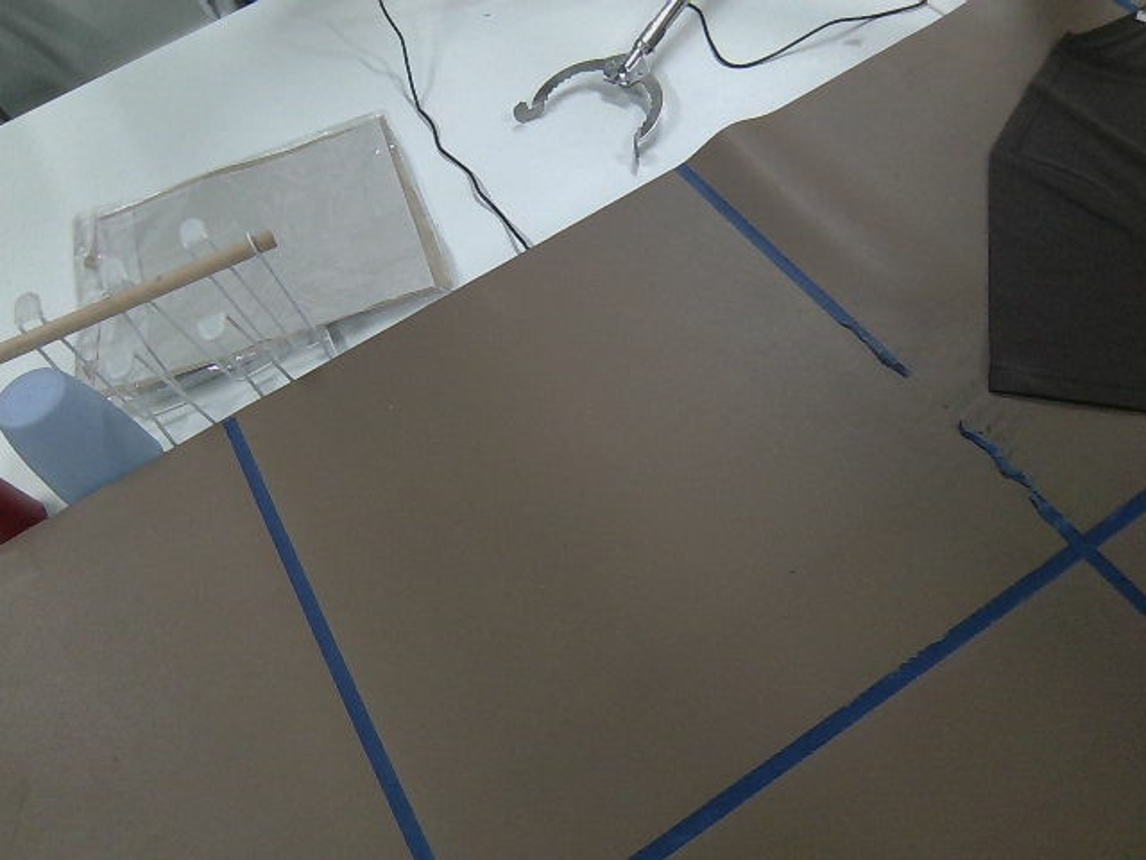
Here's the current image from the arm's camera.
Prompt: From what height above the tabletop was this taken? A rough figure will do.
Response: 48 centimeters.

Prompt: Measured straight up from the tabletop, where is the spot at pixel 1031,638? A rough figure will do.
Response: 0 centimeters.

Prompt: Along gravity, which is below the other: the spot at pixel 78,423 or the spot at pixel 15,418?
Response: The spot at pixel 78,423.

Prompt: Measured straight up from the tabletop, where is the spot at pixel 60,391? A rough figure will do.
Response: 5 centimeters.

